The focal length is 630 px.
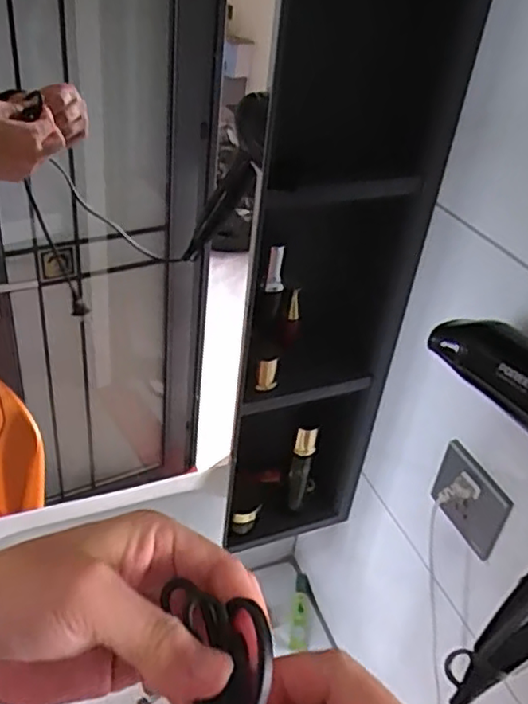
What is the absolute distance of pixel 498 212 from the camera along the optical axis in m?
0.587

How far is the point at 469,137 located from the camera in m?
0.582

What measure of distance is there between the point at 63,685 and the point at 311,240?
0.510 meters

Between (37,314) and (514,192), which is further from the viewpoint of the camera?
(37,314)

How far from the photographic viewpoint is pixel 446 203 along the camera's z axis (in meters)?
0.624

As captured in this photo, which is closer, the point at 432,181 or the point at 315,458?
the point at 432,181

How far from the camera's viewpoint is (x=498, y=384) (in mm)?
492

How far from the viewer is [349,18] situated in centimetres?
49.3

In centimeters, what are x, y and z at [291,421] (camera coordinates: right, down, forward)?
(3.7, 9.6, 91.1)

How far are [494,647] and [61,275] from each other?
4.431 feet

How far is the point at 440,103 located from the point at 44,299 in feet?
4.105

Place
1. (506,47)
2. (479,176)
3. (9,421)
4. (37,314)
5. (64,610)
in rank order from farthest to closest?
(37,314) → (9,421) → (479,176) → (506,47) → (64,610)

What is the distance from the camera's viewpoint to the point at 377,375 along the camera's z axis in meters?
0.798

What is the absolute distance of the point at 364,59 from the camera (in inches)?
20.83

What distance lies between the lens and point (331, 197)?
24.40 inches

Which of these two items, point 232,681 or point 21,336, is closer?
point 232,681

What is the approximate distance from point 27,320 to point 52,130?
3.342ft

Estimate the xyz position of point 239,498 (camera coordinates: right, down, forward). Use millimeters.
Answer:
(-38, 213, 953)

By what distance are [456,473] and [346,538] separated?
31.2 cm

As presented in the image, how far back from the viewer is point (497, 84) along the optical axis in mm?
544

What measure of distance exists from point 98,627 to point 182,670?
0.114 ft

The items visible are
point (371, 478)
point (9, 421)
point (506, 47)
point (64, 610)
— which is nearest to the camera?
point (64, 610)

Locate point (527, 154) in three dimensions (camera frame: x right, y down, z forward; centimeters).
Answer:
(22.8, -17.3, 55.0)
